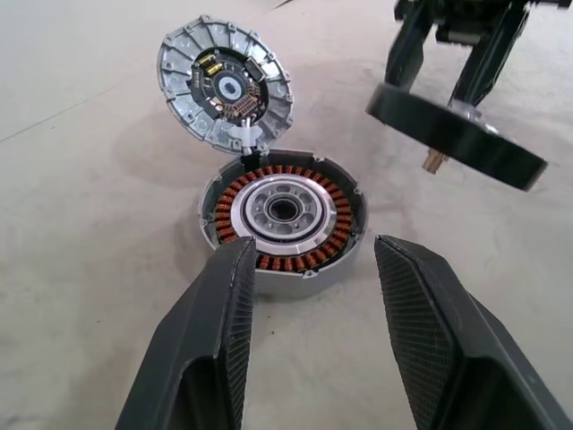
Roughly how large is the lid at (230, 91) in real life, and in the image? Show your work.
True size ≈ 8.2 cm
Edges: (177, 29), (273, 142)
Size in the image = sqrt((273 - 177)^2 + (142 - 29)^2) = 148 px
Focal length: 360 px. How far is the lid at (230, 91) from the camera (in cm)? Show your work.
Depth = focal length * true size / size in the image = 360 * 8.2 / 148 = 19.9 cm
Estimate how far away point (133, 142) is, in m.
0.26
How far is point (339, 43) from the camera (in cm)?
36.1
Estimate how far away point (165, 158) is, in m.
0.25
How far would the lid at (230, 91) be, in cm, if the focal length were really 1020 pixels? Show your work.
Depth = focal length * true size / size in the image = 1020 * 8.2 / 148 = 56.5 cm
